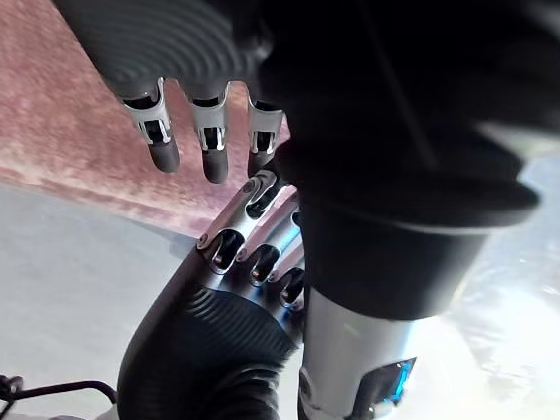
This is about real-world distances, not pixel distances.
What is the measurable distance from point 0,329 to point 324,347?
0.534 m

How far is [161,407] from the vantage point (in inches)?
3.73

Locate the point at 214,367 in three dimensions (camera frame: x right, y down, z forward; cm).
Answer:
(-2.1, 5.0, 9.4)

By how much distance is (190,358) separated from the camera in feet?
0.307

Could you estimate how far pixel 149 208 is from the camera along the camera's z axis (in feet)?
0.955

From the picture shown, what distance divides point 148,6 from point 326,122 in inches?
2.04

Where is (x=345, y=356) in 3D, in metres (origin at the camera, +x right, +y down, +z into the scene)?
(0.018, 0.040, 0.082)

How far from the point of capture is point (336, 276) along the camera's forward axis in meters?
0.072

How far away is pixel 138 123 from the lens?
5.80 inches

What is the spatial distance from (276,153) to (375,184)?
0.088 ft

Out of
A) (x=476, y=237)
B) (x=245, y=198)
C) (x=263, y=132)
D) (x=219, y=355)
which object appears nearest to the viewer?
(x=476, y=237)

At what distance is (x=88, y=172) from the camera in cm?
25.5

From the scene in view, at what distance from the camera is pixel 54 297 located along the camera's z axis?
1.215ft

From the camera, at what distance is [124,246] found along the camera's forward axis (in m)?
0.324

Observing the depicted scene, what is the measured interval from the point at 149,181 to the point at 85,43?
198 mm

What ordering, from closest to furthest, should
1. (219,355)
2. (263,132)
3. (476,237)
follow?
(476,237) < (219,355) < (263,132)

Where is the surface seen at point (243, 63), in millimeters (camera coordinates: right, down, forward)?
(-10, -38, 79)

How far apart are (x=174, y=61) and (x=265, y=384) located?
101 millimetres

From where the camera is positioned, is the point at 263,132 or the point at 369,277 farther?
the point at 263,132

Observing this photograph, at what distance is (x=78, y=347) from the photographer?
1.514 ft

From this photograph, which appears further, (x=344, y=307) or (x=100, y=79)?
(x=100, y=79)

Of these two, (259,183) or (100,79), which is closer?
(259,183)

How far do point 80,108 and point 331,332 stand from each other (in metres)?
0.234
